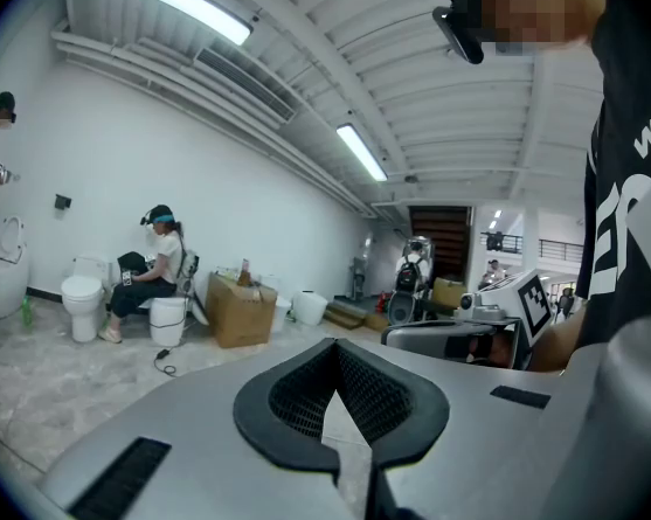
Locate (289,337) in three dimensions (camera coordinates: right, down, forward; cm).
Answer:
(-49.2, 104.2, 227.2)

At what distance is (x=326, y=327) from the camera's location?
2.944 m

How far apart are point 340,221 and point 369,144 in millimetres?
1899

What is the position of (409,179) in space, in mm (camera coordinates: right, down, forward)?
(1199, -1156, 2242)

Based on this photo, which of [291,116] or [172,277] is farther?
[291,116]

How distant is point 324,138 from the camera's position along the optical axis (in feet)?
7.565

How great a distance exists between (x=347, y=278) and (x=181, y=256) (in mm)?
3602

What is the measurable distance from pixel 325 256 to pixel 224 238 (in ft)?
6.603

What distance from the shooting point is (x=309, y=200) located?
314.9 centimetres

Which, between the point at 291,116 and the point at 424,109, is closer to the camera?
the point at 424,109

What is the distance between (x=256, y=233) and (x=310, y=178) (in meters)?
1.337

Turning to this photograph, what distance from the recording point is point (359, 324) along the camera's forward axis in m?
3.251

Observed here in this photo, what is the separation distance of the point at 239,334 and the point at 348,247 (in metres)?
3.155

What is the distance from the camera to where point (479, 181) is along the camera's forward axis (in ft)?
7.113

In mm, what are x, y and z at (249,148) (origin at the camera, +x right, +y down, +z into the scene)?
(-1097, -1574, 2172)

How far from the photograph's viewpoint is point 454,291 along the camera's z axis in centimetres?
254.9

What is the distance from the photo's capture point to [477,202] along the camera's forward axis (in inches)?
94.18

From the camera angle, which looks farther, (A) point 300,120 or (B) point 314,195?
(B) point 314,195

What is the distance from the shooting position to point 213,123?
1.674m

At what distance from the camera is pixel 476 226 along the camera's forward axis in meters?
2.563

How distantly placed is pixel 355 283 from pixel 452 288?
2217 millimetres

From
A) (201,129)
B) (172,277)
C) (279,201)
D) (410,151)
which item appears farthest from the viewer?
(279,201)

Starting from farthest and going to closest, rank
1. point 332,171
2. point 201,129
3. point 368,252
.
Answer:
point 368,252
point 332,171
point 201,129
